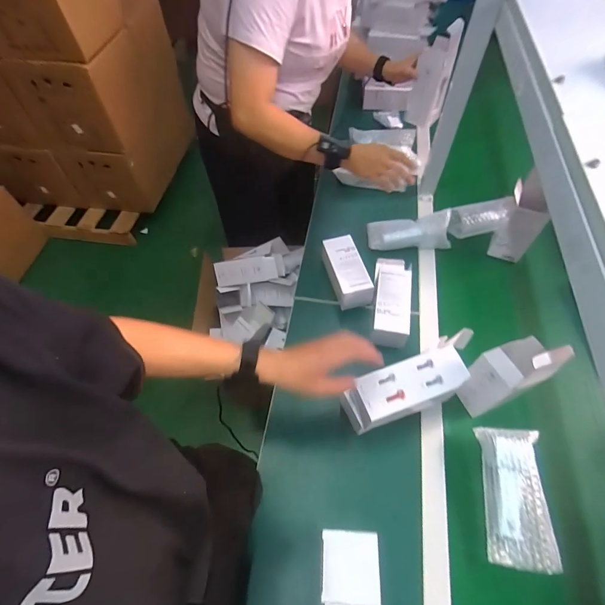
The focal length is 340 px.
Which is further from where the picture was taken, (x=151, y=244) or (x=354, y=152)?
(x=151, y=244)

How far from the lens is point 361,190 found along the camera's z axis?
1052 millimetres

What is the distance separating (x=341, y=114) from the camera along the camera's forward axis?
1384mm

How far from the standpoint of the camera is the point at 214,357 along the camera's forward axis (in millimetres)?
443

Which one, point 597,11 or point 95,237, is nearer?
point 597,11

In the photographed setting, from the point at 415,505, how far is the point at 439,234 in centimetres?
61.0

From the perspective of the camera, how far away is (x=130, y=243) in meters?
1.945

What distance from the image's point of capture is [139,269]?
1.950 m

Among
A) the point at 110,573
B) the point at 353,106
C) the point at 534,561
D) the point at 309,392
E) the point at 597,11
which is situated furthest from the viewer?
the point at 353,106

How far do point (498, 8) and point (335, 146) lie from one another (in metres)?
0.388

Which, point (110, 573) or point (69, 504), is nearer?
point (69, 504)

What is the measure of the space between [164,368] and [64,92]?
1.551 meters

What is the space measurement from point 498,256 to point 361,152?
1.470 ft

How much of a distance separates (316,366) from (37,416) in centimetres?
29.8

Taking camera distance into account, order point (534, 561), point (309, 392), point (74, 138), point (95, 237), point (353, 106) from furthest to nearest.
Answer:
point (95, 237) → point (74, 138) → point (353, 106) → point (534, 561) → point (309, 392)

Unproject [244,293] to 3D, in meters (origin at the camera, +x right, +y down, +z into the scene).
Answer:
(-0.174, -0.026, 1.029)

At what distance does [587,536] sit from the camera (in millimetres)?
730

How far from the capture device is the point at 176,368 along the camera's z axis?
43.3 centimetres

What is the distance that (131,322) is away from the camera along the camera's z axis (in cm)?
42.5

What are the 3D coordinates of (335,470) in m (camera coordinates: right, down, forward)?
(0.071, 0.360, 0.739)

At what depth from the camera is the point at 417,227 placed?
0.870 metres

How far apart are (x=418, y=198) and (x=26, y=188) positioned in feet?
6.533

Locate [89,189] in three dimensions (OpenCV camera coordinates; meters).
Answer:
(-1.115, -0.591, 1.804)
